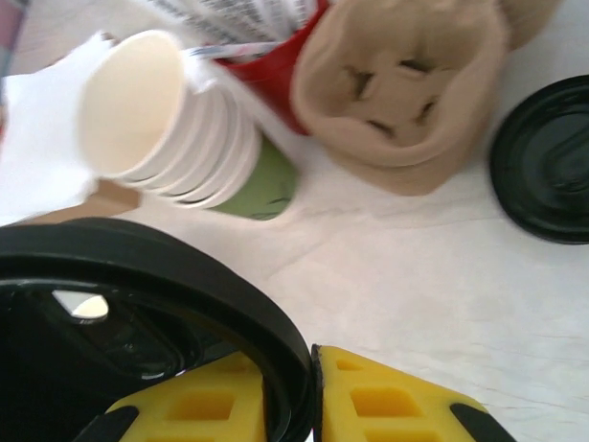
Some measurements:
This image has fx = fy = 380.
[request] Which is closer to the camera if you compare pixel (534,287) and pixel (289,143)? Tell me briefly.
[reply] Pixel (534,287) is in front.
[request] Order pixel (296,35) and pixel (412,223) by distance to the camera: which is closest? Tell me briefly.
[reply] Pixel (296,35).
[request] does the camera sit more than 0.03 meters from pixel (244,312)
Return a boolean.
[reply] true
